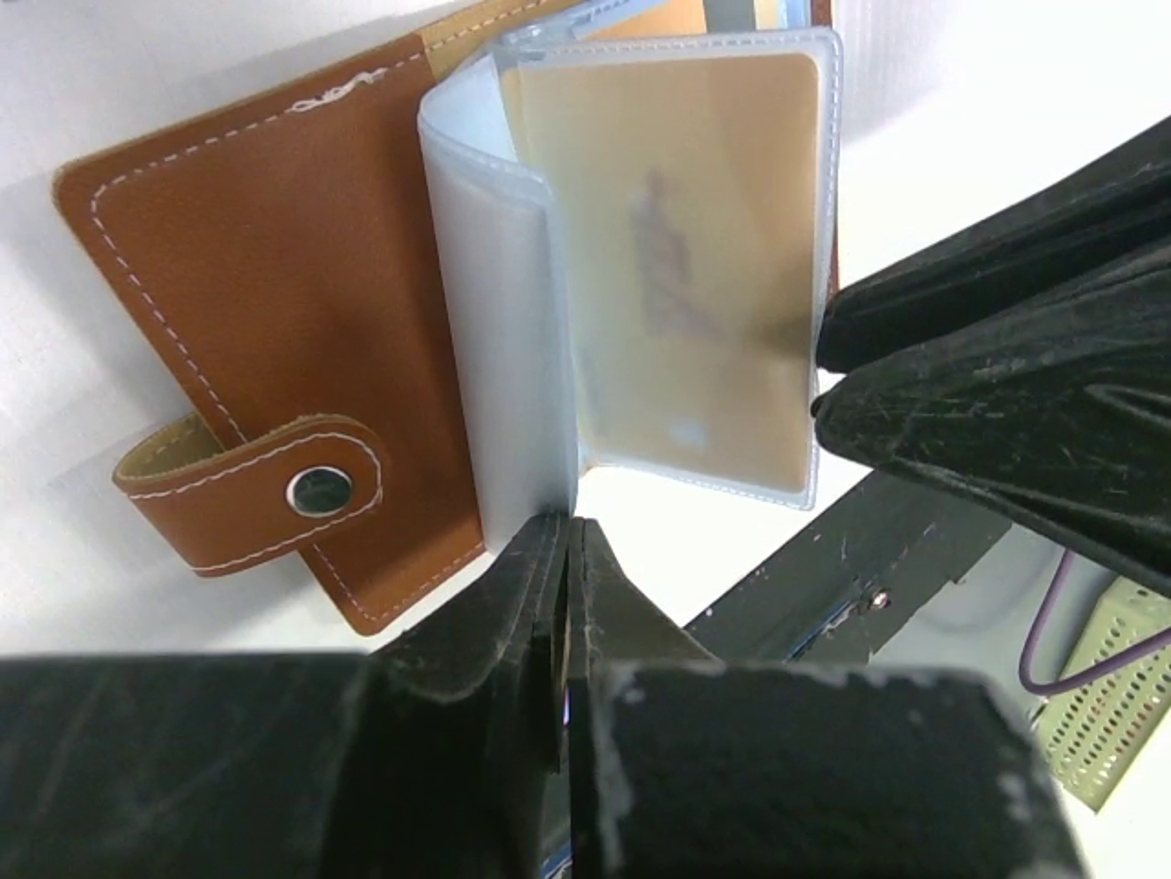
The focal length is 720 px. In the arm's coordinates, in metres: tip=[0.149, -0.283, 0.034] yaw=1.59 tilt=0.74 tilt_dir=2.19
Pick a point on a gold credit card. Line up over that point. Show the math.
Gold credit card: at (677, 163)
Where the gripper would land: (505, 478)
Gap right in the picture ≈ 0.019 m
Gap up in the picture ≈ 0.071 m
Picture right, in the arm's axes = (cos(yaw), sin(yaw)) = (cos(1.59), sin(1.59)) = (-0.019, 1.000)
Picture up, in the arm's axes = (-sin(yaw), cos(yaw)) = (-1.000, -0.019)
Move = gap right · picture right + gap up · picture up = 0.019 · (-0.019, 1.000) + 0.071 · (-1.000, -0.019) = (-0.071, 0.018) m
Goal = tip + move = (0.149, -0.283) + (-0.071, 0.018) = (0.078, -0.265) m
Distance to move = √((-0.071)² + 0.018²) = 0.073 m
Lined up already (within 0.02 m)? 0.073 ≥ 0.02, so no
